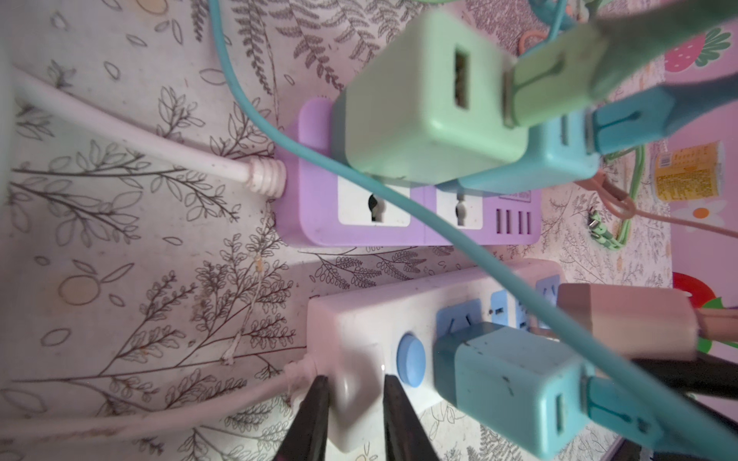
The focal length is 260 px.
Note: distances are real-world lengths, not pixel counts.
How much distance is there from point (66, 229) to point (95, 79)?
0.150 feet

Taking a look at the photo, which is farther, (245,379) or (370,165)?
(245,379)

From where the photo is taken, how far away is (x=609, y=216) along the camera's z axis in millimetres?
312

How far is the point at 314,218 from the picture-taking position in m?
0.088

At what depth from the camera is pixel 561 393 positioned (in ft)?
0.278

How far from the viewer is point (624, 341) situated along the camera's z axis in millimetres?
119

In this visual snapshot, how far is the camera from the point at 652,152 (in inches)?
16.14

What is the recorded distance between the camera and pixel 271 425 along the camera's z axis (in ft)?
0.358

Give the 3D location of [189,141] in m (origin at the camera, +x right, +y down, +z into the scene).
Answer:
(-0.062, -0.035, 0.095)

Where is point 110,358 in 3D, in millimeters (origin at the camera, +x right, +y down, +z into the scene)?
(-81, 35, 84)

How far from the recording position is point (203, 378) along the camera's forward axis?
97 millimetres

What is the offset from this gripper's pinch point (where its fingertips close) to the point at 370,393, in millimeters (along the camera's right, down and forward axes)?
(6, 4, 5)

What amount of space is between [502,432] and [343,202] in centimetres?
9.4

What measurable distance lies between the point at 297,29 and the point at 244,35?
0.080 ft

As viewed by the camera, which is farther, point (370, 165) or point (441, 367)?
point (441, 367)

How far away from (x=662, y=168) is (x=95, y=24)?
63.1 cm

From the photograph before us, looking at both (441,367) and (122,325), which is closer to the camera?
(122,325)

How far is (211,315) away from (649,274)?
1.926 feet

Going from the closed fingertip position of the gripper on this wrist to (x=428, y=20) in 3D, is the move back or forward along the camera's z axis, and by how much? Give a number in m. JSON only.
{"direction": "back", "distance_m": 0.042}

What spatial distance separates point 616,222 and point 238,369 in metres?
0.438

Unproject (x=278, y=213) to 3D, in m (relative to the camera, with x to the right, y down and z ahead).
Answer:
(-0.033, -0.011, 0.107)

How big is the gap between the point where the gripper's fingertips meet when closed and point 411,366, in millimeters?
26

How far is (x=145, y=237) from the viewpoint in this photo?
0.088 meters

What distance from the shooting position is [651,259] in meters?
0.401

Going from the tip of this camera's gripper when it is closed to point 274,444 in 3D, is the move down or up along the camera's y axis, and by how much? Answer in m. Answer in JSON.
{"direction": "down", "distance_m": 0.030}
